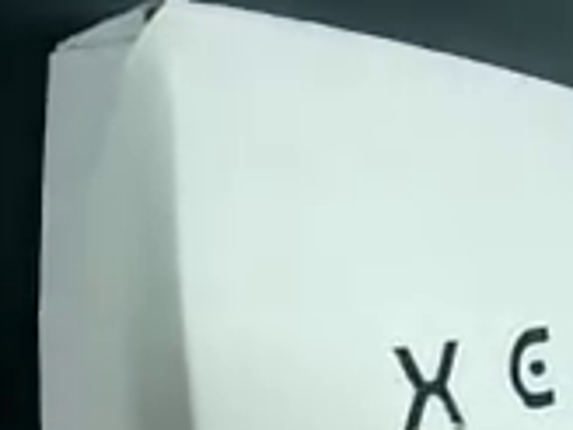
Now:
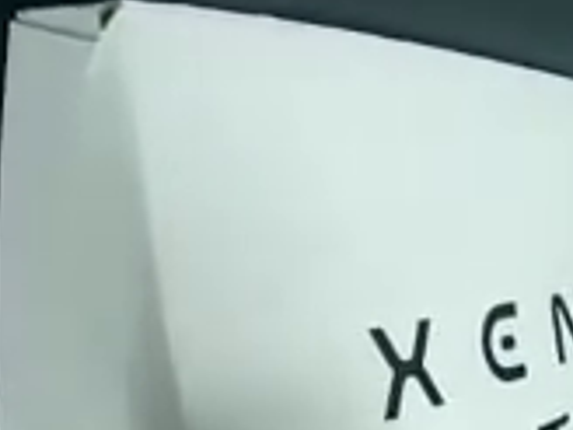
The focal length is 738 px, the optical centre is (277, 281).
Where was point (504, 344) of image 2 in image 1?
moved
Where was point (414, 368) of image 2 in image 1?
moved
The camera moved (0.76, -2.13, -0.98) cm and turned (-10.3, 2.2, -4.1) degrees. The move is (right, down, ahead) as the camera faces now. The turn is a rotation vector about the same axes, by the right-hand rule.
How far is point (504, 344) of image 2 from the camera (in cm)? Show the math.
Same point in image 1: it moved, so can't triangulate
Depth ≈ 14.6 cm
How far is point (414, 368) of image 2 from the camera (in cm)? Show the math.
Same point in image 1: it moved, so can't triangulate
Depth ≈ 12.9 cm
